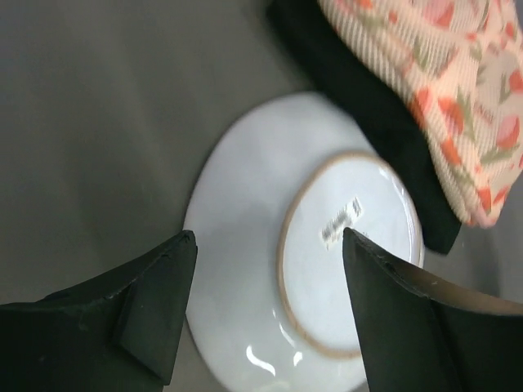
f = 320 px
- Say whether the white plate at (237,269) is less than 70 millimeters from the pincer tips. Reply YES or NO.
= YES.
